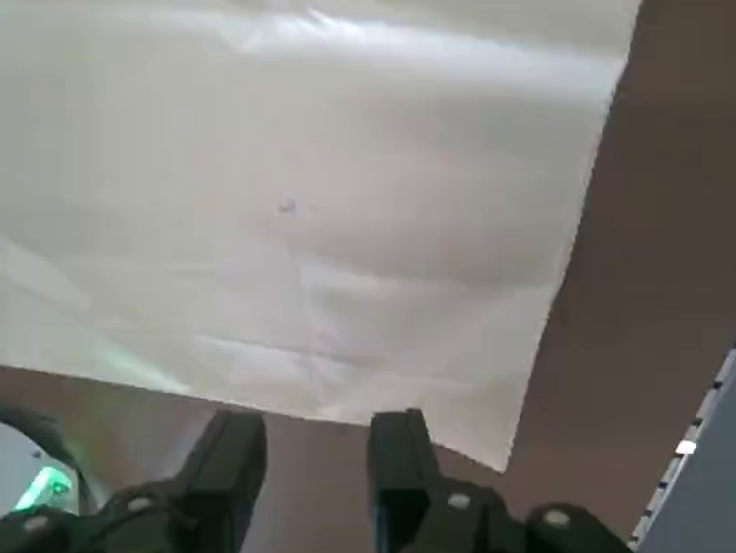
the spot at pixel (50,475) or the tablecloth near (280,190) farther away = the spot at pixel (50,475)
the spot at pixel (359,11) depth = 31 cm
larger camera distance the spot at pixel (521,251) or the spot at pixel (314,437) = the spot at pixel (314,437)
the spot at pixel (631,535) distance from lens = 51 cm
the tablecloth near (280,190) ↔ the spot at pixel (359,11) distance = 13 cm
more distant: the spot at pixel (653,290) or the spot at pixel (517,62) = the spot at pixel (653,290)
